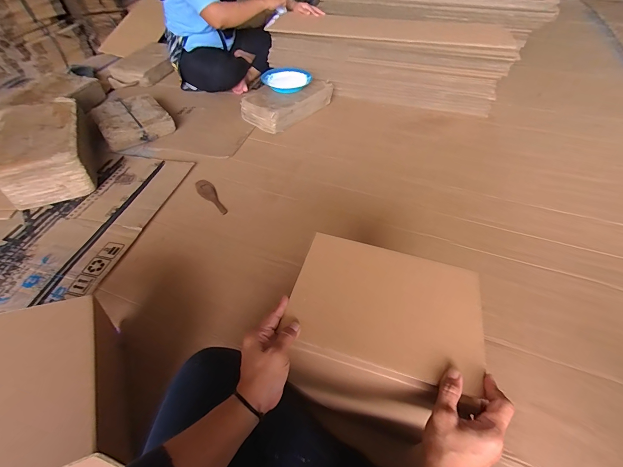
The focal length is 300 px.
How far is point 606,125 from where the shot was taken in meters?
1.173

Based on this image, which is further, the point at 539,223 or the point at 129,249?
the point at 539,223

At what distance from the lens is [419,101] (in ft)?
4.207

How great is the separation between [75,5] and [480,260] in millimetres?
2197

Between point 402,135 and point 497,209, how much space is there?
40.3 cm

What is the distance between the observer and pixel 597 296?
72.9cm

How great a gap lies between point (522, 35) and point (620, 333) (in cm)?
112.3

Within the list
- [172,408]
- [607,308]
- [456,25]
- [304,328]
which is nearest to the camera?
[304,328]

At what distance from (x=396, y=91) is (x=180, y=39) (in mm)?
983

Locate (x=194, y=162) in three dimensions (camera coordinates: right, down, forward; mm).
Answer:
(-414, -252, 1054)

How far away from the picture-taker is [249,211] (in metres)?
0.904

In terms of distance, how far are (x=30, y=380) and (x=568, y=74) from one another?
82.23 inches

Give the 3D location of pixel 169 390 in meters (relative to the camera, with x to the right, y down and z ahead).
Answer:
(-0.221, 0.244, 0.463)

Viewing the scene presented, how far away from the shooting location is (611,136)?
1127 millimetres

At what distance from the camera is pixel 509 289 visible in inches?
29.50

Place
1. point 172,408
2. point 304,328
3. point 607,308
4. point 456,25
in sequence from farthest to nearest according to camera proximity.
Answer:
point 456,25 → point 607,308 → point 172,408 → point 304,328

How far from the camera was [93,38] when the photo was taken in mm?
1628

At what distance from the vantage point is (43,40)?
4.661 ft

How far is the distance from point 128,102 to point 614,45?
95.11 inches

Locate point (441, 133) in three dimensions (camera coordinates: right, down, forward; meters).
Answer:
(0.487, -0.374, 1.117)

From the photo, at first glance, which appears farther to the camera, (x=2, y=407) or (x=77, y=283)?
(x=77, y=283)

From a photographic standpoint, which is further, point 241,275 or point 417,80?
point 417,80

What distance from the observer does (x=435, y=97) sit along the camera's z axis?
4.079 ft
